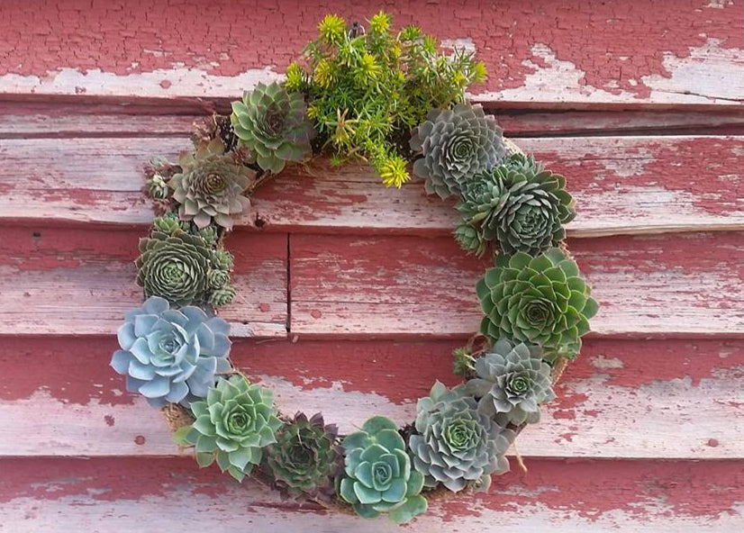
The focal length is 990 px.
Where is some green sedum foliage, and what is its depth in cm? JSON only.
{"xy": [377, 87], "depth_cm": 82.0}
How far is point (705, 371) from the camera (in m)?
0.913
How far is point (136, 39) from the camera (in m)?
0.887
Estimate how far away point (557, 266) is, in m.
0.821
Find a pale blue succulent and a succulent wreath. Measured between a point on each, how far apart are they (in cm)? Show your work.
Pale blue succulent: at (171, 352), depth ≈ 80.6 cm
Succulent wreath: at (388, 134), depth ≈ 86.7 cm
Offset in the image plane ≈ 25.7 cm
Depth offset = 86.7 - 80.6 = 6.1 cm
Distance = sqrt(offset in the image plane^2 + depth offset^2) = sqrt(25.7^2 + 6.1^2) = 26.4 cm
